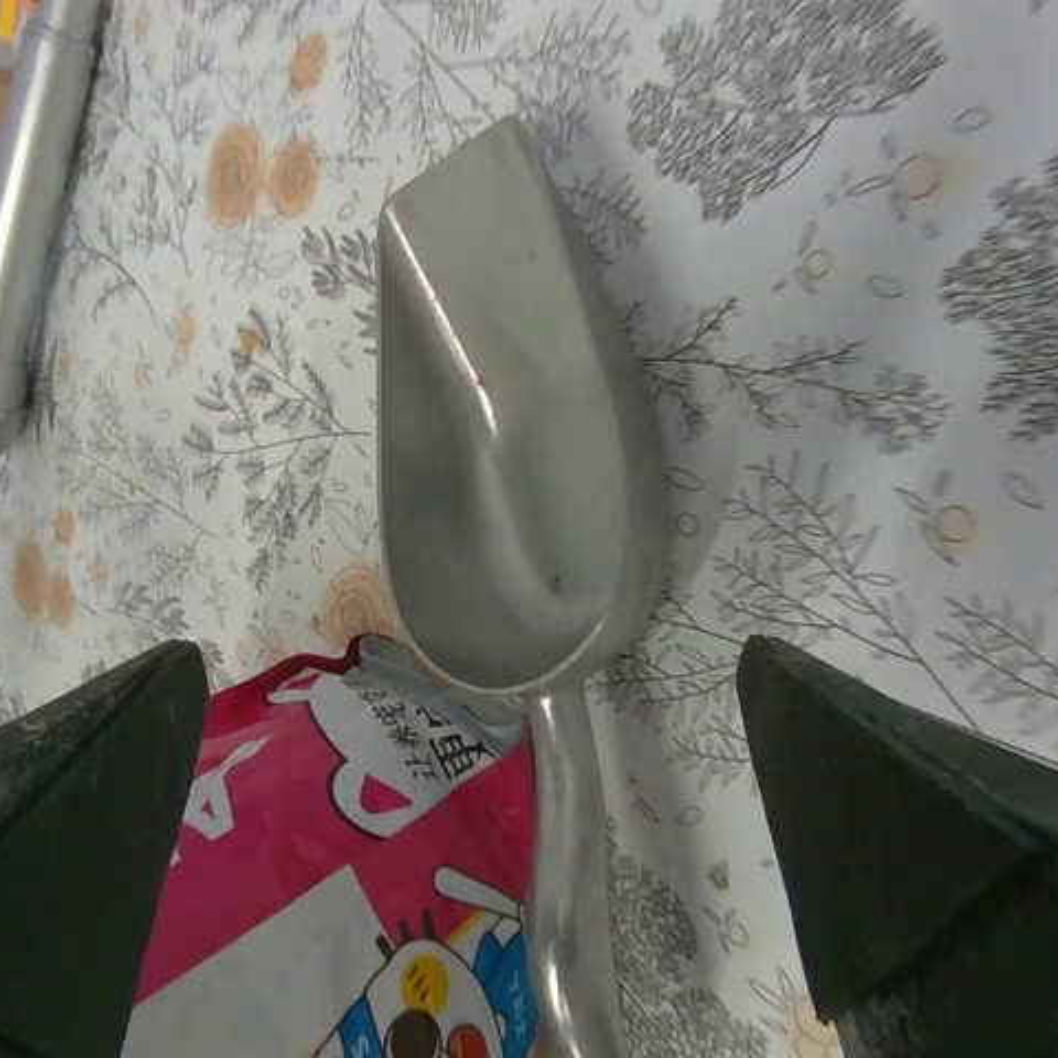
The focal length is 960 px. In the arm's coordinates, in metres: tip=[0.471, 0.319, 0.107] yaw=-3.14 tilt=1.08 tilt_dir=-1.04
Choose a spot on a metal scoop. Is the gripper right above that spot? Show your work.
Metal scoop: at (523, 486)
Where the gripper would land: (771, 613)
Offset right in the picture ≈ -0.071 m
Offset up in the picture ≈ 0.032 m
Picture right, in the arm's axes = (cos(yaw), sin(yaw)) = (cos(-3.14), sin(-3.14)) = (-1.000, -0.002)
Picture up, in the arm's axes = (-sin(yaw), cos(yaw)) = (0.002, -1.000)
Move = offset right × picture right + offset up × picture up = -0.071 × (-1.000, -0.002) + 0.032 × (0.002, -1.000) = (0.071, -0.032) m
New position = tip + move = (0.471, 0.319) + (0.071, -0.032) = (0.542, 0.287) m
Length of the move = √(0.071² + (-0.032)²) = 0.078 m
Lined up (within 0.02 m)? 0.078 ≥ 0.02, so no
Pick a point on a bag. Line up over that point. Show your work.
Bag: at (340, 942)
Where the gripper would land: (771, 613)
Offset right in the picture ≈ -0.062 m
Offset up in the picture ≈ -0.071 m
Picture right, in the arm's axes = (cos(yaw), sin(yaw)) = (cos(-3.14), sin(-3.14)) = (-1.000, -0.002)
Picture up, in the arm's axes = (-sin(yaw), cos(yaw)) = (0.002, -1.000)
Move = offset right × picture right + offset up × picture up = -0.062 × (-1.000, -0.002) + (-0.071) × (0.002, -1.000) = (0.062, 0.071) m
New position = tip + move = (0.471, 0.319) + (0.062, 0.071) = (0.533, 0.390) m
Length of the move = √(0.062² + 0.071²) = 0.094 m
Lined up already (within 0.02 m)? 0.094 ≥ 0.02, so no
